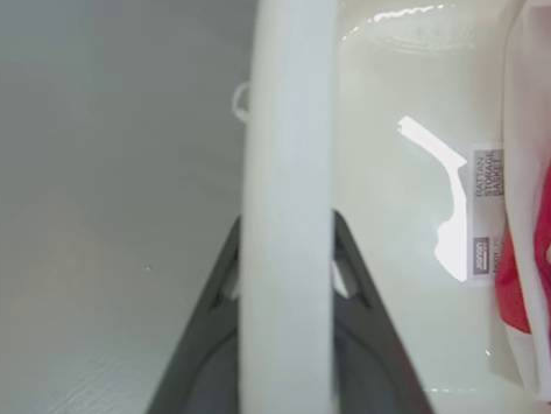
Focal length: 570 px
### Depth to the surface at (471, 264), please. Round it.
Around 22 cm.

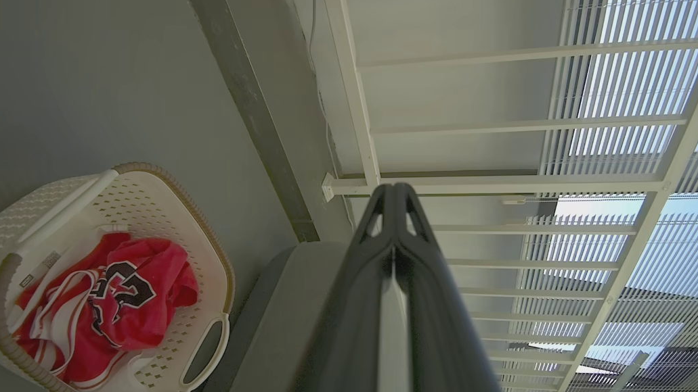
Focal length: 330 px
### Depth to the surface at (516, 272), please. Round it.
Around 125 cm.

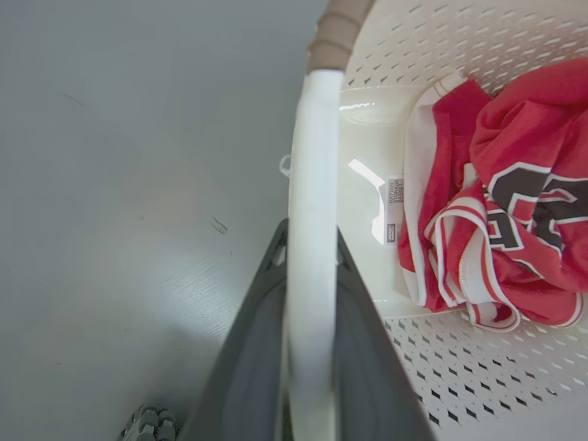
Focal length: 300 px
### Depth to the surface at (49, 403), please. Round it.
Around 36 cm.

